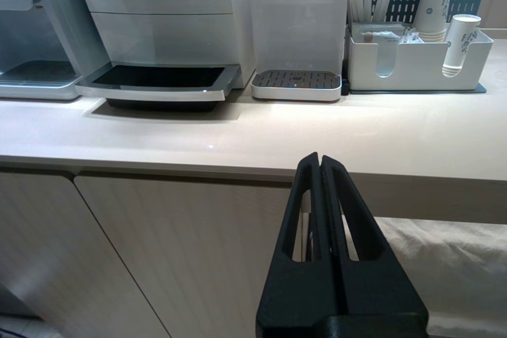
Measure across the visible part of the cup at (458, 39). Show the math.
True size ~ 4.8 cm
Edge pixels: (446, 35), (469, 44)
Size in pixels = sqrt((469 - 446)**2 + (44 - 35)**2) = 25 px
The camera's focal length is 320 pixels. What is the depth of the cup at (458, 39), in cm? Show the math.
Distance = focal length * true size / size in pixels = 320 * 4.8 / 25 = 61.4 cm
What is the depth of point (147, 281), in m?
0.764
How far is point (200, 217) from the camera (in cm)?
58.4
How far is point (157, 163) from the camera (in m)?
0.516
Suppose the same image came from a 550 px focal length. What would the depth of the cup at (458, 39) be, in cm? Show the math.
Distance = focal length * true size / size in pixels = 550 * 4.8 / 25 = 105.6 cm
